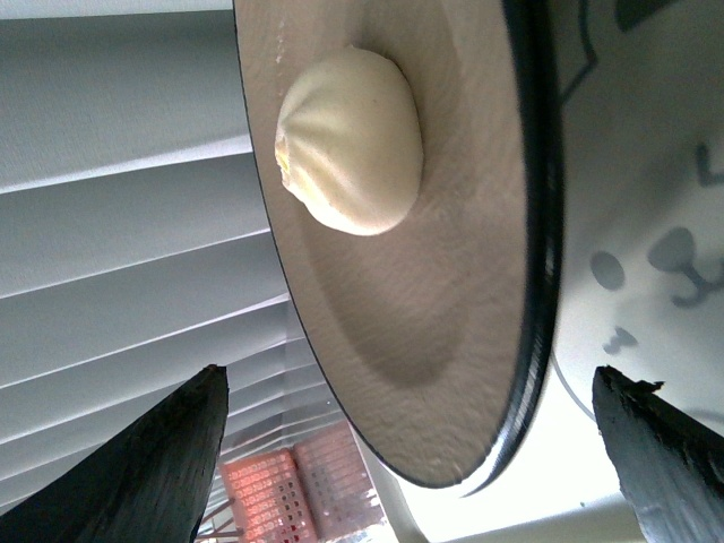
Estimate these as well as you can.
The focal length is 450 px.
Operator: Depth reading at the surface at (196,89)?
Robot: 30.5cm
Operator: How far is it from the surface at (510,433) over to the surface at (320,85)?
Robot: 10.0cm
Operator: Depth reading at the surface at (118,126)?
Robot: 29.3cm
